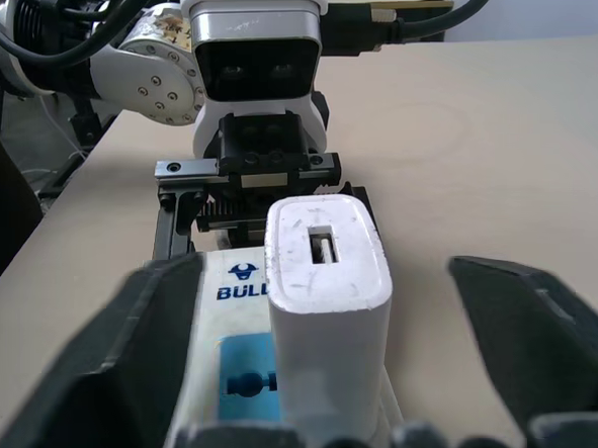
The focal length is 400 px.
Operator: Is it pixel (494, 273) or pixel (211, 23) that's closer to the camera?
Robot: In the depth comparison of pixel (494, 273) and pixel (211, 23), the closer one is pixel (494, 273).
Operator: Find out if pixel (103, 59) is farther than 10 cm from the camera
Reply YES or NO.
Robot: YES.
Operator: I want the depth gap: how far behind pixel (319, 375) is pixel (250, 333)? No need to be exact.
Robot: Along the optical axis, pixel (250, 333) lies beyond pixel (319, 375) by 3 cm.
Operator: Determine whether pixel (165, 292) is positioned at a distance of less than 10 cm from the camera. Reply YES or NO.
Robot: YES.
Operator: What's the as-the-crow-flies distance from pixel (211, 23) to pixel (103, 59)? No need to be exact.
Robot: The distance separating pixel (211, 23) and pixel (103, 59) is roughly 15 cm.
Operator: 13 cm: is pixel (273, 315) farther than that from the camera? Reply YES or NO.
Robot: NO.
Operator: Please compute the straight-line distance between pixel (250, 333) and pixel (273, 315). No need to be exact.
Robot: Taking depth into account, pixel (250, 333) and pixel (273, 315) are 4 cm apart.
